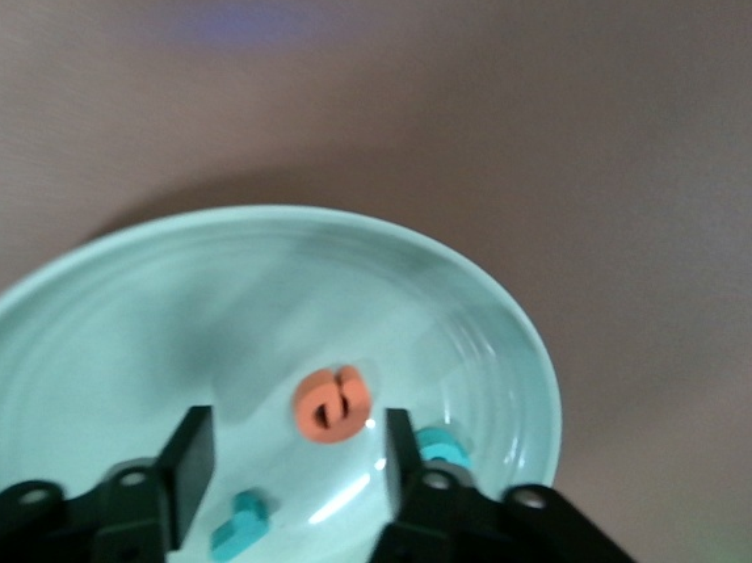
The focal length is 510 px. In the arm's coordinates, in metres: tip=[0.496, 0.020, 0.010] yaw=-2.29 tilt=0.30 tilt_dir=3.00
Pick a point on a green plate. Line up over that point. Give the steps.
Green plate: at (109, 327)
Where the gripper would land: (300, 430)
Error right in the picture ~ -0.053 m
Error up in the picture ~ 0.043 m
Picture right, in the arm's axes = (cos(yaw), sin(yaw)) = (cos(-2.29), sin(-2.29)) = (-0.659, -0.752)
Picture up, in the arm's axes = (-sin(yaw), cos(yaw)) = (0.752, -0.659)
Move = error right * picture right + error up * picture up = -0.053 * (-0.659, -0.752) + 0.043 * (0.752, -0.659) = (0.067, 0.012) m
New position = tip + move = (0.496, 0.020) + (0.067, 0.012) = (0.563, 0.032) m
Length of the move = sqrt(0.067**2 + 0.012**2) = 0.068 m
Already lined up (within 0.02 m)? 0.068 >= 0.02, so no
